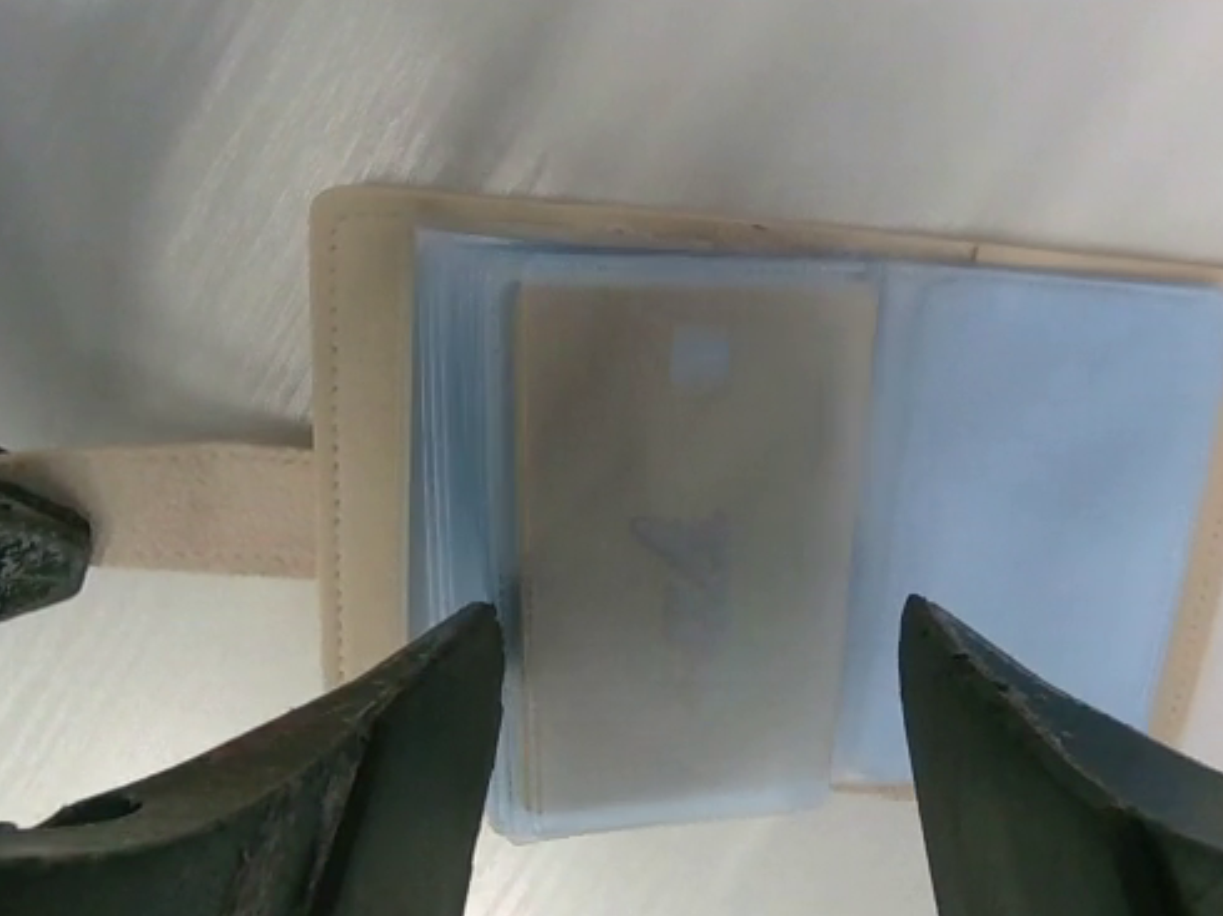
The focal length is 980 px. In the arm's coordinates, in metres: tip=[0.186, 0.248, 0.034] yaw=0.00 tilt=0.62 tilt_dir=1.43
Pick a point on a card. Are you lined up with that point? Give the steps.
Card: pixel (677, 510)
Spot straight below the gripper: (699, 600)
Offset right in the image ≈ -0.003 m
Offset up in the image ≈ 0.015 m
Image right, in the arm's axes = (cos(yaw), sin(yaw)) = (cos(0.00), sin(0.00)) = (1.000, 0.000)
Image up, in the arm's axes = (-sin(yaw), cos(yaw)) = (0.000, 1.000)
Move = offset right * image right + offset up * image up = -0.003 * (1.000, 0.000) + 0.015 * (0.000, 1.000) = (-0.003, 0.015) m
Goal = tip + move = (0.186, 0.248) + (-0.003, 0.015) = (0.183, 0.263) m
Distance to move = sqrt((-0.003)^2 + 0.015^2) = 0.015 m
Lined up (within 0.02 m)? 0.015 < 0.02, so yes
